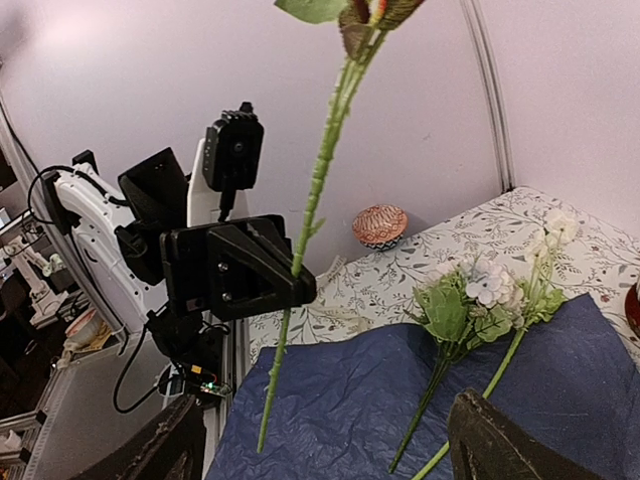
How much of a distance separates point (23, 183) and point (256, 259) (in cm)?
70.1

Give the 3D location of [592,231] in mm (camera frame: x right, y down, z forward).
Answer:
(503, -14, 496)

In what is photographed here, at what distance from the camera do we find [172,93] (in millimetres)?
573

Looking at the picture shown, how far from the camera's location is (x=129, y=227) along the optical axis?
1.110 ft

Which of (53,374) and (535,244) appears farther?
(53,374)

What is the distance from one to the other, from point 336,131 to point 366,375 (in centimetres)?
36.4

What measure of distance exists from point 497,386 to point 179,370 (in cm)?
50.5

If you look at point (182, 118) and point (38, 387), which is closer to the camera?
point (182, 118)

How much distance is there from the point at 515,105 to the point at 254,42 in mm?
568

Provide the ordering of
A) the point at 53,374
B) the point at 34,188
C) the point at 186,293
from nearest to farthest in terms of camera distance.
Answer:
the point at 186,293 < the point at 34,188 < the point at 53,374

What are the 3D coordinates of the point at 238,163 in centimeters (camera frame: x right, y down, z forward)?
(-5.5, -5.2, 22.6)

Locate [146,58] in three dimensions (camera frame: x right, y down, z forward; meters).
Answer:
(-0.331, -0.344, 0.533)

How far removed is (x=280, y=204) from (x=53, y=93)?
21.64 inches

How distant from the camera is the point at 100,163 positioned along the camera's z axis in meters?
0.591

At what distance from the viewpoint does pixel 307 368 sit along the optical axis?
0.492m

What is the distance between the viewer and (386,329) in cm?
47.8

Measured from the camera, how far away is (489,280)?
36.9cm

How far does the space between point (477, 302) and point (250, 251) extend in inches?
11.60

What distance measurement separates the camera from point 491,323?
36.6 centimetres

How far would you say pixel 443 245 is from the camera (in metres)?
0.646

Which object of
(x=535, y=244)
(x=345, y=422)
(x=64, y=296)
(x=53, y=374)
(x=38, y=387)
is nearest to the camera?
(x=345, y=422)

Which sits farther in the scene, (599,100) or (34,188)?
(34,188)

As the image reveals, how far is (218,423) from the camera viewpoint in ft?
1.456
